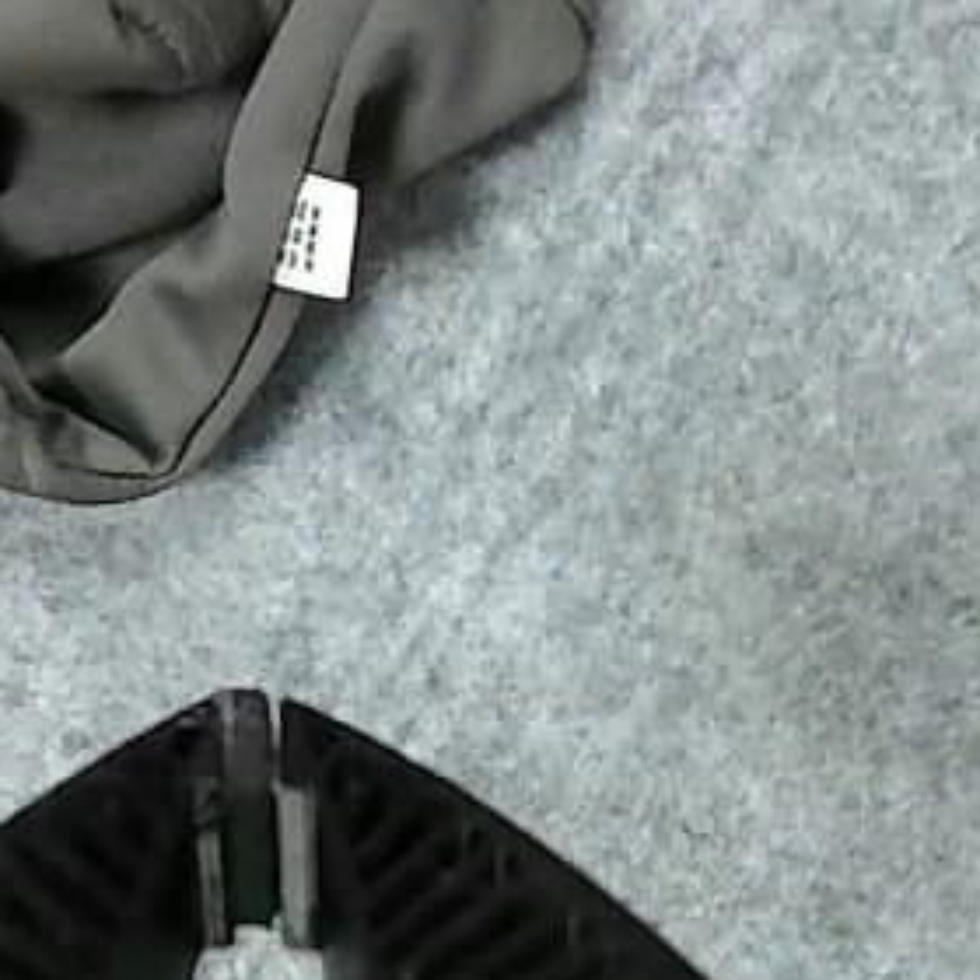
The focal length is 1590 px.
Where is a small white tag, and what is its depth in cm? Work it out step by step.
Position in the image: (327, 208)
Edge pixels: (308, 295), (339, 184)
Size in the image = √((339 − 308)² + (295 − 184)²) = 115 px
Real size ≈ 1.5 cm
Distance = focal length × real size / size in the image = 1590 × 1.5 / 115 = 20.7 cm
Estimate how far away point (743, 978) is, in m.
0.236
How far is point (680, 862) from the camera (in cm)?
23.6
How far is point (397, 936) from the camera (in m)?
0.103
